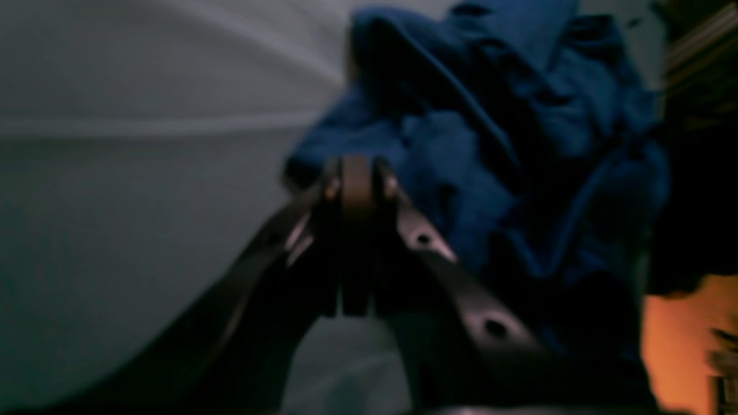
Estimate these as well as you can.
(1) is the spot at [255, 58] more distant from the lens than the spot at [16, 405]
1. Yes
2. No
Solution: 1
(2) How far is the bunched shirt at [527, 133] located from the spot at [146, 303]?
1. 0.55 metres
2. 0.21 metres
3. 0.34 metres
Solution: 2
(3) The spot at [561, 76] is how far from the camera?
1. 1.09 metres
2. 0.61 metres
3. 0.34 metres
Solution: 3
(4) If I'm looking through this camera, how far away is the bunched shirt at [527, 133]?
1. 0.14 metres
2. 0.22 metres
Solution: 2
(5) How far is the spot at [234, 178] from where the picture was taken?
1. 0.04 metres
2. 0.09 metres
3. 0.18 metres
Solution: 3
(6) How far does the camera sit from the spot at [106, 89]?
1. 0.31 metres
2. 0.17 metres
Solution: 2
(7) please estimate depth for the spot at [146, 303]
1. 0.21 metres
2. 0.15 metres
Solution: 2
(8) Not the pixel distance, the real one: how far is the spot at [296, 192] from the spot at [234, 178] in metres?
Solution: 0.03 metres
